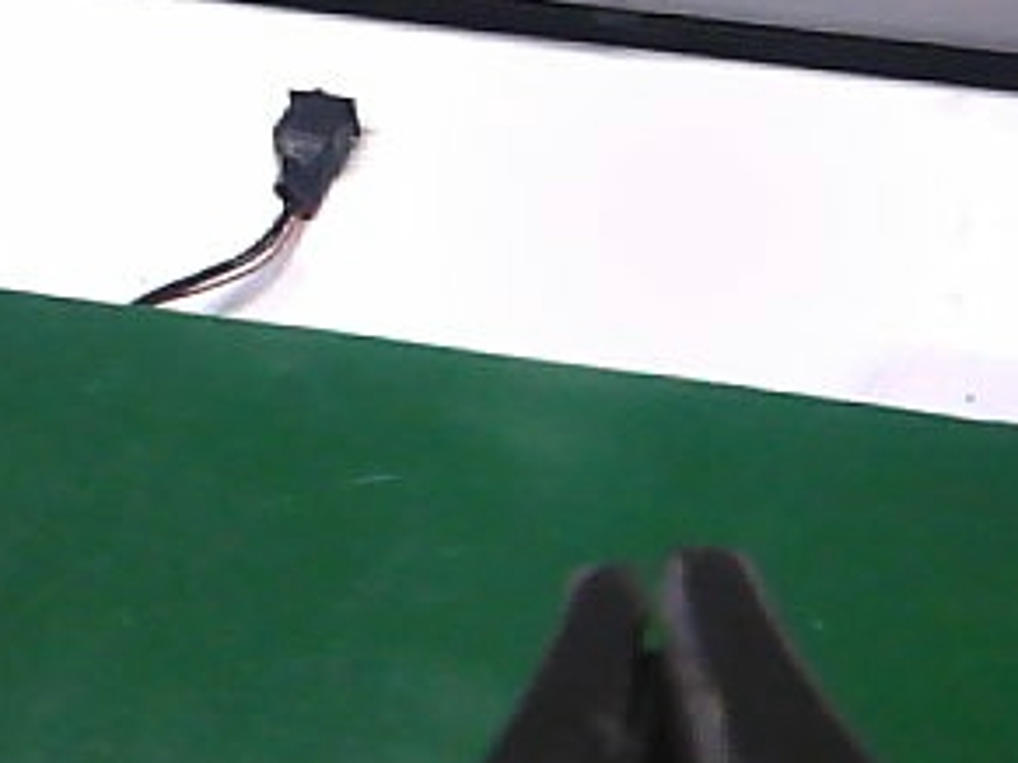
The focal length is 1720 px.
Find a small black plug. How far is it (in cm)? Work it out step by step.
Location: (316, 134)
Edges: (282, 200), (335, 94)
Size in the image = sqrt((335 - 282)**2 + (200 - 94)**2) = 119 px
Actual size ~ 3.7 cm
Depth = focal length * actual size / size in the image = 1720 * 3.7 / 119 = 53.5 cm
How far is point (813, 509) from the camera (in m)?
0.35
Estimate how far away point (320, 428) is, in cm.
36.4
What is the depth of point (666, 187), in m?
0.50
